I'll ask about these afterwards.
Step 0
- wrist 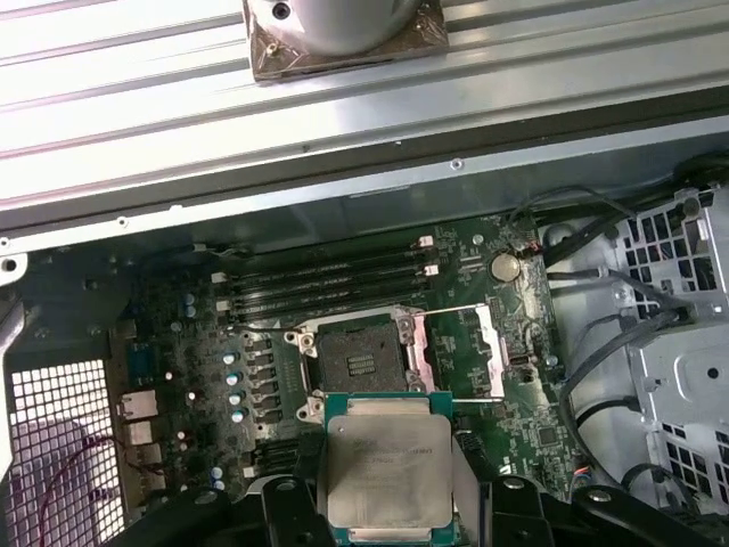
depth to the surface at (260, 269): 0.33 m
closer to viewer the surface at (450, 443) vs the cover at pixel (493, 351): The surface at (450, 443)
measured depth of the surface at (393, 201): 0.25 m
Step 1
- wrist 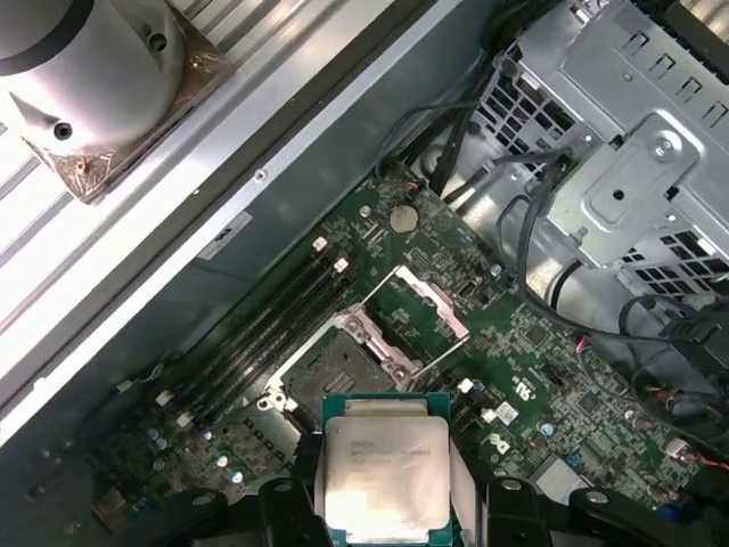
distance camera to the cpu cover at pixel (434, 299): 0.31 m
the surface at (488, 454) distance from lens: 0.31 m
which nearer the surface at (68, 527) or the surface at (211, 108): The surface at (68, 527)
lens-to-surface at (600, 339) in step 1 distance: 0.30 m
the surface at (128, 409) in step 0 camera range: 0.30 m
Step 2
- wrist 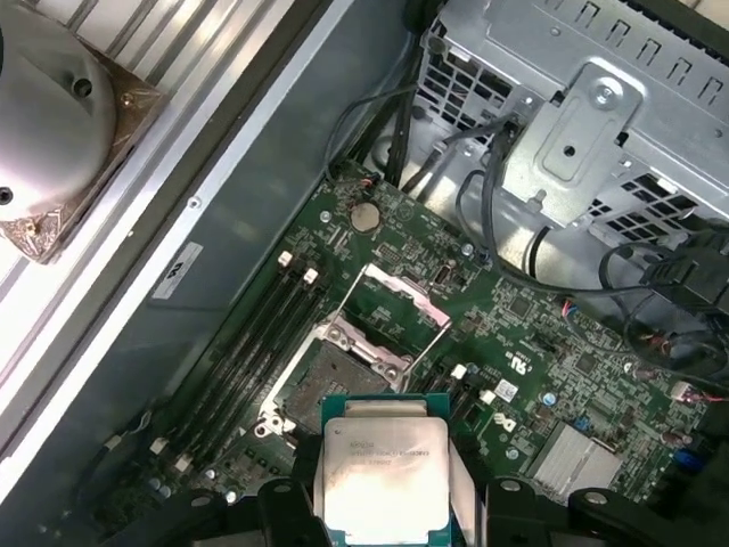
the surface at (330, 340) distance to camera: 0.30 m
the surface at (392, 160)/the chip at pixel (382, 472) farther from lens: The surface at (392, 160)
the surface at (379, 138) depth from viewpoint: 0.33 m
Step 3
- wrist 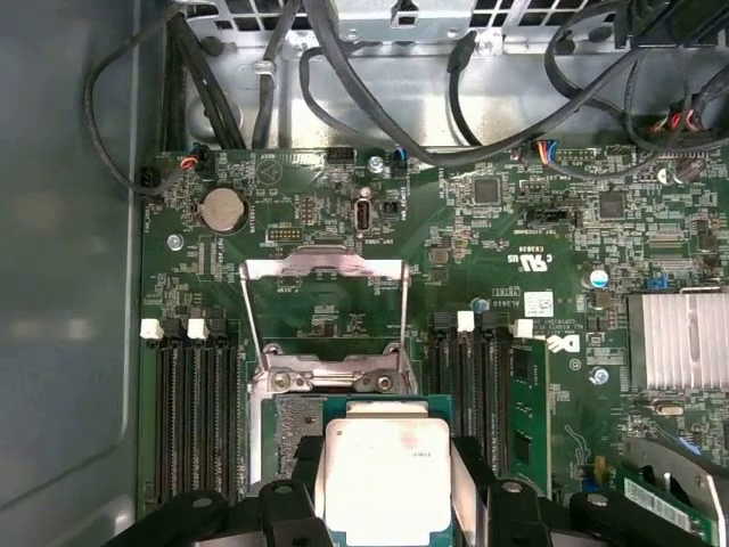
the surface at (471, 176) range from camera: 0.21 m
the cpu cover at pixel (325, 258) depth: 0.21 m
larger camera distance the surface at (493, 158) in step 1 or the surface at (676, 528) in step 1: The surface at (493, 158) in step 1
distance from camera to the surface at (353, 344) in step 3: 0.21 m
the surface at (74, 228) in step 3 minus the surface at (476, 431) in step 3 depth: -0.03 m
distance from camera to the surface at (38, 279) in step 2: 0.34 m
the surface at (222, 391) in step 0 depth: 0.32 m
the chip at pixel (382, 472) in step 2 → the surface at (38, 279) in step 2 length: 0.32 m
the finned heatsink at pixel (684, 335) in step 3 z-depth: 0.19 m
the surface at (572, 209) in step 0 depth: 0.34 m
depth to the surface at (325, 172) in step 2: 0.31 m
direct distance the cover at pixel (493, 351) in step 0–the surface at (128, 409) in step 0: 0.25 m
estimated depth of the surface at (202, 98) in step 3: 0.23 m
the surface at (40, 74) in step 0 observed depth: 0.37 m
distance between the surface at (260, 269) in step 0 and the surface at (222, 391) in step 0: 0.09 m
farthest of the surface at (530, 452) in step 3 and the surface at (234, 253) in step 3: The surface at (234, 253) in step 3
